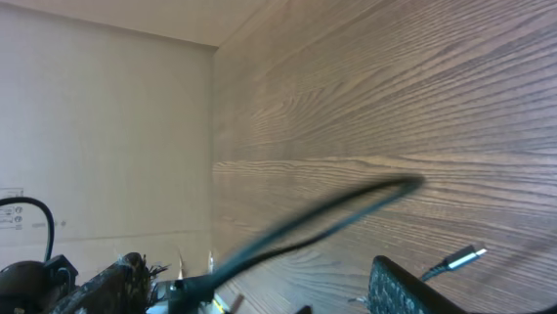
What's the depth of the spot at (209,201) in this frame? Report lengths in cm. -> It's roughly 110.0 cm from the lens.
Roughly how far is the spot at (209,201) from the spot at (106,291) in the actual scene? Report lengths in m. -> They're about 1.059 m apart.
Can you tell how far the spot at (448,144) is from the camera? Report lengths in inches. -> It's about 14.2 in away.
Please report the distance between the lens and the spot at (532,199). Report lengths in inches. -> Approximately 11.5 in.
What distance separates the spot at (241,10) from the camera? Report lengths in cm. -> 82.3 cm.
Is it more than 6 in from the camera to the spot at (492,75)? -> yes
